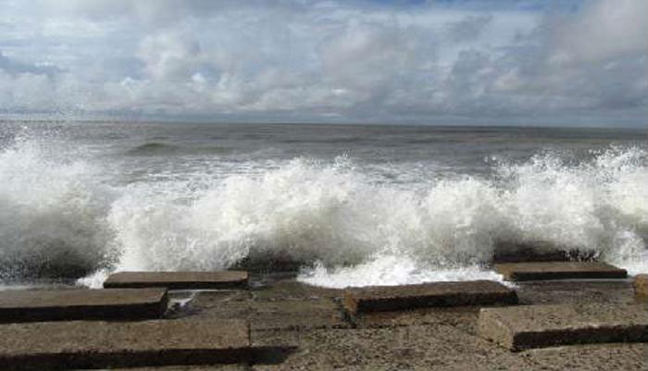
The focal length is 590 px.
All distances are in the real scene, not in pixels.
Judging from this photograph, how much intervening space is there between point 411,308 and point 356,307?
33 cm

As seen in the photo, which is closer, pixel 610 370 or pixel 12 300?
pixel 610 370

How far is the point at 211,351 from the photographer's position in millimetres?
2559

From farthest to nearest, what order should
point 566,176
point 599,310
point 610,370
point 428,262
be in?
point 566,176 > point 428,262 > point 599,310 > point 610,370

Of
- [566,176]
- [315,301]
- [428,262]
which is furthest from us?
[566,176]

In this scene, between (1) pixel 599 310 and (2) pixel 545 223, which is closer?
(1) pixel 599 310

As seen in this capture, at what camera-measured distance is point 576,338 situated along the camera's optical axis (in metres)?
2.75

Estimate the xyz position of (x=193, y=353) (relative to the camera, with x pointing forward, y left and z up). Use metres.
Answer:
(2.54, 0.56, -0.72)

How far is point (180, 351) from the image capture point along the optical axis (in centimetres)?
254

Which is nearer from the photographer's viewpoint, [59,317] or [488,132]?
[59,317]

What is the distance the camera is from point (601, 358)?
258 cm

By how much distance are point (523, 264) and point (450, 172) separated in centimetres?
762

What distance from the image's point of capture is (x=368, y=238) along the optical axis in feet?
19.5

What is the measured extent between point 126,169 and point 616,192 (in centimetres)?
893

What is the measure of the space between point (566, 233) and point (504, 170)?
7462 mm

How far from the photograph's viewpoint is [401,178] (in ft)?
35.7

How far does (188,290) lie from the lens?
162 inches

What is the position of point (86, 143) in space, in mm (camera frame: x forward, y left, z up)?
(19203, 7686, 1363)

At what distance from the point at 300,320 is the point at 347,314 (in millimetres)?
285

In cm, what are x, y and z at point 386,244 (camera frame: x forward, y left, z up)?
(589, -62, -58)

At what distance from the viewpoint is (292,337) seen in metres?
3.04

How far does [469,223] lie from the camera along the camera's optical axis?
6031mm

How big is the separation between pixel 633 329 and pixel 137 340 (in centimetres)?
230
